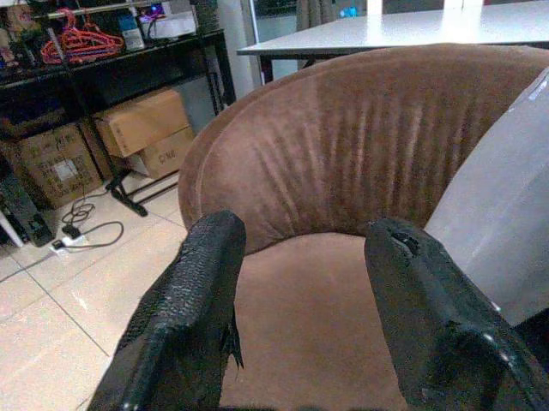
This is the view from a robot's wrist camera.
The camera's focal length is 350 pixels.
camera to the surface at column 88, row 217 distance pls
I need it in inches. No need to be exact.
The camera is 69 in from the surface at column 88, row 217.
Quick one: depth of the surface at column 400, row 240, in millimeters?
Roughly 80 mm from the viewpoint.
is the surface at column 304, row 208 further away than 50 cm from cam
yes
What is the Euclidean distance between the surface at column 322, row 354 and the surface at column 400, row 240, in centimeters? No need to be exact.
That's roughly 47 cm.
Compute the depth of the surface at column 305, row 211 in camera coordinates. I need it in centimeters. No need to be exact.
76 cm.
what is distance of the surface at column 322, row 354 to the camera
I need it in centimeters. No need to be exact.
Looks like 50 cm.
